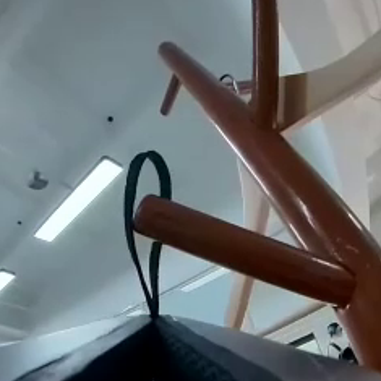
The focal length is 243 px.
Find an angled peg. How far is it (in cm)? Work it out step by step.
Pixel: (250, 255)
Edge pixels: (238, 271), (252, 231)
Apparent span = √((252 − 238)² + (271 − 231)²) = 42 px
True span ≈ 1.6 cm
Depth = focal length × true span ÷ apparent span = 243 × 1.6 ÷ 42 = 9.3 cm
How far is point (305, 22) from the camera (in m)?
0.732
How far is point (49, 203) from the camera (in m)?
3.231
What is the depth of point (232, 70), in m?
2.300
